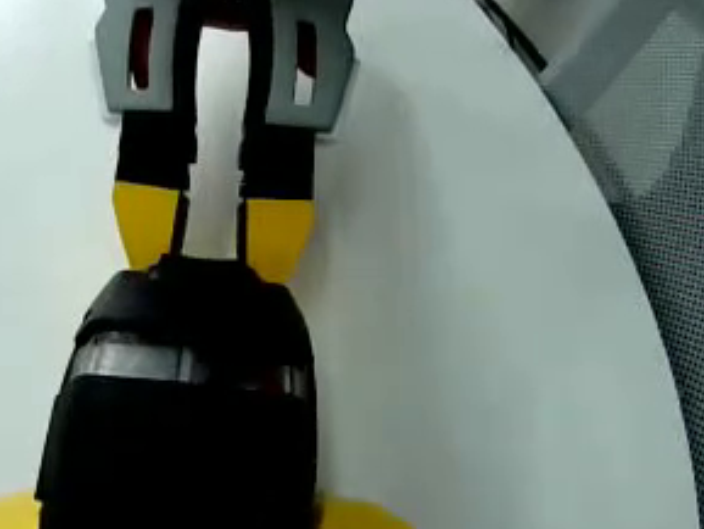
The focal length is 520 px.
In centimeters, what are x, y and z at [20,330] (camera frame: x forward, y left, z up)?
(15.7, 11.7, -2.5)

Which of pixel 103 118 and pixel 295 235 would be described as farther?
pixel 103 118

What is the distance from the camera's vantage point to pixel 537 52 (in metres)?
1.957

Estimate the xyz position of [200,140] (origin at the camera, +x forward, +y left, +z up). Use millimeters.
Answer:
(240, 73, 61)

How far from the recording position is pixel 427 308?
210 mm

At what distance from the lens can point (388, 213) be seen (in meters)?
0.237

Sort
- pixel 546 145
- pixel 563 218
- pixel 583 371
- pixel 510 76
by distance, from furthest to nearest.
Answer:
pixel 510 76 > pixel 546 145 > pixel 563 218 > pixel 583 371

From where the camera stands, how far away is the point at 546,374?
20.5cm

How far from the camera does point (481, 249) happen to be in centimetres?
23.9

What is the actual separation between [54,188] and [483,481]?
21.4cm

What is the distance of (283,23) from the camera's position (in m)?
0.150

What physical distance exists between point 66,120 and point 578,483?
291 millimetres

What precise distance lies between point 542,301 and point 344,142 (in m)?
0.126

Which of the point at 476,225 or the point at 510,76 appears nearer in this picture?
the point at 476,225

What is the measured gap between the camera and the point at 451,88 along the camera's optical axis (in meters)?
0.326

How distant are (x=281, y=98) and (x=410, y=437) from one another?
121 millimetres

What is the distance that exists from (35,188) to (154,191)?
0.307 feet

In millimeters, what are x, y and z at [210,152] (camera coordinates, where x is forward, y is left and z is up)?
(236, 66, 54)

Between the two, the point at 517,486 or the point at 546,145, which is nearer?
the point at 517,486

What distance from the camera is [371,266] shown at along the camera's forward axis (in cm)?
21.6

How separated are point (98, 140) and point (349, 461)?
7.35 inches

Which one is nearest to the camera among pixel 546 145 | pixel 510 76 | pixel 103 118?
pixel 103 118

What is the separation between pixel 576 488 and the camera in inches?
6.96
